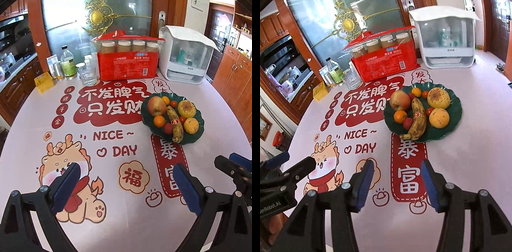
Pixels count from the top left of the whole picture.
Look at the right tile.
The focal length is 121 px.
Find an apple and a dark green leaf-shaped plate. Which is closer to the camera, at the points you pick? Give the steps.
Apple: pixel (400, 100), depth ~ 34.3 cm
Dark green leaf-shaped plate: pixel (456, 113), depth ~ 31.0 cm
Depths: 31.0 < 34.3
Closer to the camera: dark green leaf-shaped plate
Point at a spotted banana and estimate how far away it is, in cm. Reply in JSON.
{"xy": [418, 119], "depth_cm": 30.9}
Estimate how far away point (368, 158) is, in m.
0.334
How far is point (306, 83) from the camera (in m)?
1.260
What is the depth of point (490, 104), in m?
0.321
